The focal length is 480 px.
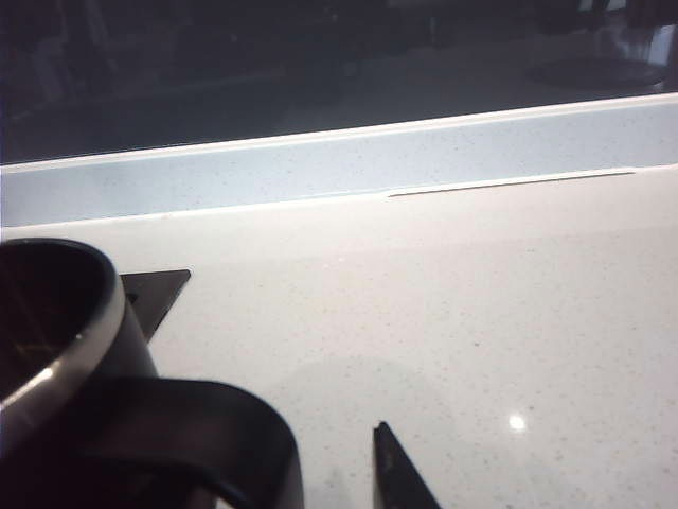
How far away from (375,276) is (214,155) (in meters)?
0.185

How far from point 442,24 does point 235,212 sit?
21.7 cm

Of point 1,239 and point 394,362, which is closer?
point 394,362

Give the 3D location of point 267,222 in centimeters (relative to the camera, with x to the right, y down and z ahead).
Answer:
(-6.2, -2.5, 38.4)

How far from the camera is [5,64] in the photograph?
1.266 feet

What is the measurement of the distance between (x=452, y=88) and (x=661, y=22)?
0.152 metres

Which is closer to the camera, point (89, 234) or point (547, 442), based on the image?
point (547, 442)

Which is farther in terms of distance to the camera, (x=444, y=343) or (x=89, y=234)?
(x=89, y=234)

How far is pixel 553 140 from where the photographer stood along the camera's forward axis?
37.1 cm

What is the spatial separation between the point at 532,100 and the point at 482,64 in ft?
0.162

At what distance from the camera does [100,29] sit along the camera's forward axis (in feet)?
1.215

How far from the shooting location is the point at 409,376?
0.711ft

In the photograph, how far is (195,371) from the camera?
235mm

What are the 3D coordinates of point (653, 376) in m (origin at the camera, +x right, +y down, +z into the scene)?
(0.128, 0.052, 0.202)

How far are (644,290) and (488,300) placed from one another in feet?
0.264

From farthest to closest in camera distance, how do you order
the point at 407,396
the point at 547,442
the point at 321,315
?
the point at 321,315
the point at 407,396
the point at 547,442

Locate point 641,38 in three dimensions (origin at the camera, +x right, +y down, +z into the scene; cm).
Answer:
(21.6, -15.6, 35.1)

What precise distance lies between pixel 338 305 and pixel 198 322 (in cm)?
7.9

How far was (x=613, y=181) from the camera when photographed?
14.86 inches

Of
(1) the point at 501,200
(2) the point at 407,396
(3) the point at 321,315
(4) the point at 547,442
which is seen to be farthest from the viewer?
(1) the point at 501,200

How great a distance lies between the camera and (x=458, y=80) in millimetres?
373

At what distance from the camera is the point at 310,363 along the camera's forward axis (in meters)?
0.232

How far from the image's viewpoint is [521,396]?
20.0 cm
